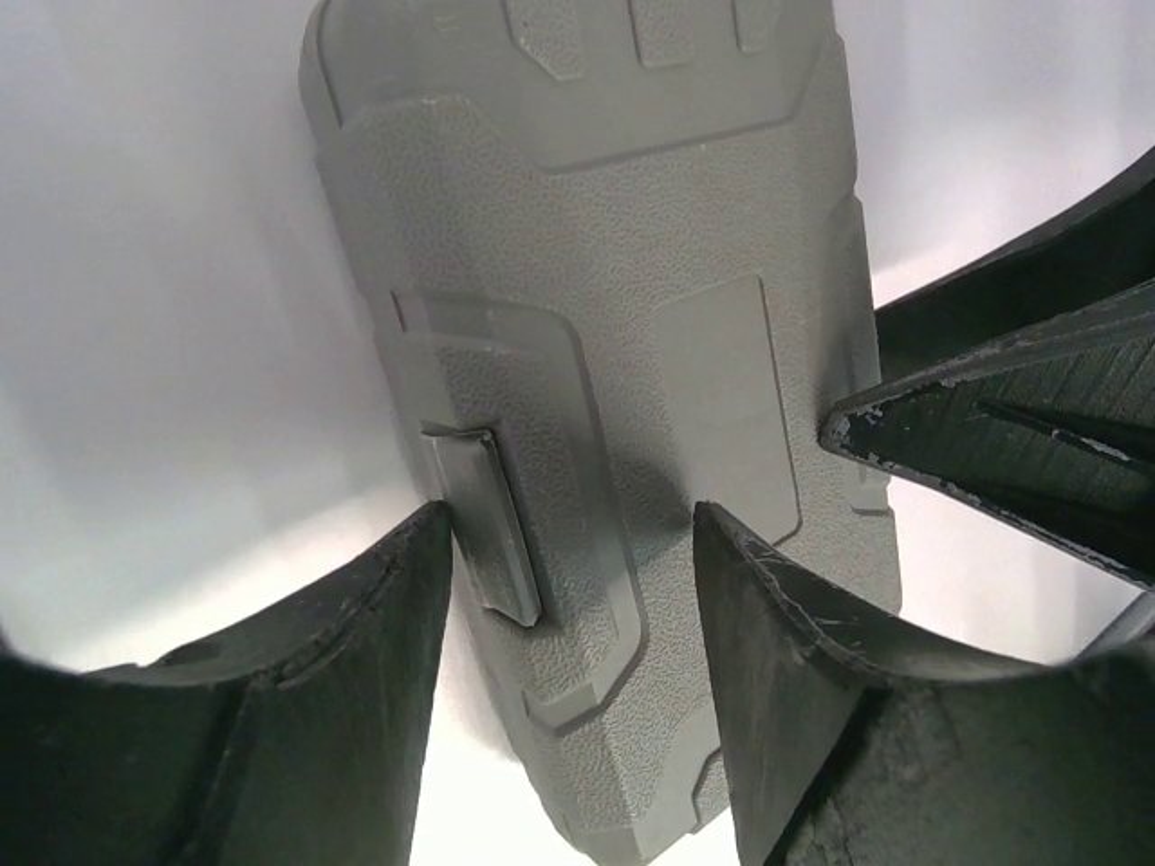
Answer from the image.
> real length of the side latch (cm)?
4.1 cm
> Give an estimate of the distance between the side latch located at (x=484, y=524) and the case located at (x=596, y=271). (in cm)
5.2 cm
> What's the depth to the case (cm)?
13.0 cm
